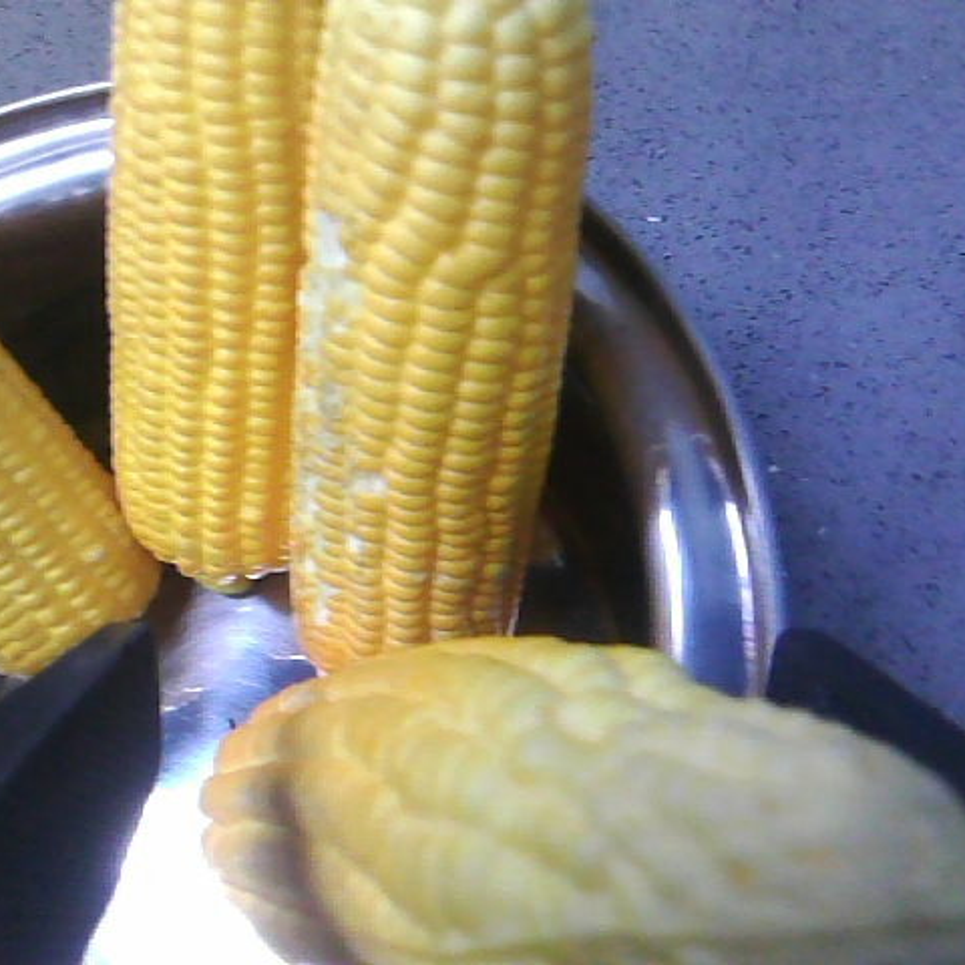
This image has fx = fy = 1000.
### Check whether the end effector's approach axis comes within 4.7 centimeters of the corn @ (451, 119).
no

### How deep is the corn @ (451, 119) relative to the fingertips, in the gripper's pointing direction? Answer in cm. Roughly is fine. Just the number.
4

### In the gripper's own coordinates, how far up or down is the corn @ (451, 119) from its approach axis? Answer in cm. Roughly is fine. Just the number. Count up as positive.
6

